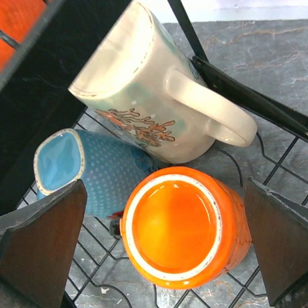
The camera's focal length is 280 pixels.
### What's the distance from the claw tips to the orange mug at (185, 225)? Answer in a sentence.
The distance from the fingertips to the orange mug at (185, 225) is 4.9 cm.

### What's the distance from the claw tips to the cream patterned mug at (146, 96)? Answer in a sentence.
The distance from the fingertips to the cream patterned mug at (146, 96) is 6.3 cm.

